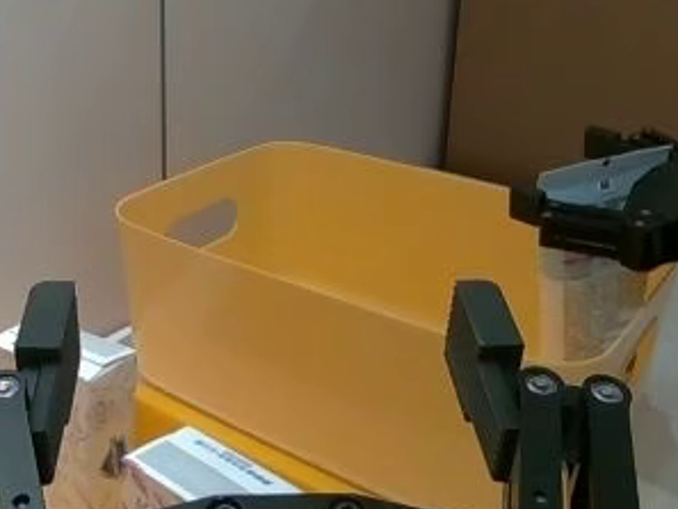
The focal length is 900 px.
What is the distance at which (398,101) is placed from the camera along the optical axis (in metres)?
0.915

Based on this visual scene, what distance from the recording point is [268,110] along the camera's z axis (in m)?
0.728

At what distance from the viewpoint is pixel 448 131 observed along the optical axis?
100.7cm

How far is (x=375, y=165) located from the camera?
2.142 ft

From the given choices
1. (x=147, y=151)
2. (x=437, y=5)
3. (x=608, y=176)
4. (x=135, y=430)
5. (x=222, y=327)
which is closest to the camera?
(x=135, y=430)

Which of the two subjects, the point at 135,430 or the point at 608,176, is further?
the point at 608,176

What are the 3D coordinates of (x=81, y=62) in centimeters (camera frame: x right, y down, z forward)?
(-16.1, -11.9, 53.9)

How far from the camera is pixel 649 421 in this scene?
0.610 metres

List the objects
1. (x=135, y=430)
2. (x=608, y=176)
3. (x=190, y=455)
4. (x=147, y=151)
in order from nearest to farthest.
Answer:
(x=190, y=455) → (x=135, y=430) → (x=608, y=176) → (x=147, y=151)

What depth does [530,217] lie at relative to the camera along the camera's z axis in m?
0.476

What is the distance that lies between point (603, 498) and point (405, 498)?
35.1cm

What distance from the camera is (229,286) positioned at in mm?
492

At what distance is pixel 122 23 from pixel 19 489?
465mm

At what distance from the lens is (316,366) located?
483 mm

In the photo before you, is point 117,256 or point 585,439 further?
point 117,256

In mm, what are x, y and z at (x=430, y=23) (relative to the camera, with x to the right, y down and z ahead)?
(94, -239, 925)

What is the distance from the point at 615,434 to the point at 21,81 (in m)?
0.435

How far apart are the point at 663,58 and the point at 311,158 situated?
390mm

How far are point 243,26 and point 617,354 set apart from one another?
37.2cm

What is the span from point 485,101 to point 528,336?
1.319 ft

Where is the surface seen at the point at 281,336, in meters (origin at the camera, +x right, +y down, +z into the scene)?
(-0.031, 0.043, 0.488)

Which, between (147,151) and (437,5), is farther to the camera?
(437,5)

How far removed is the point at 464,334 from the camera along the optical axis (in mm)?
177
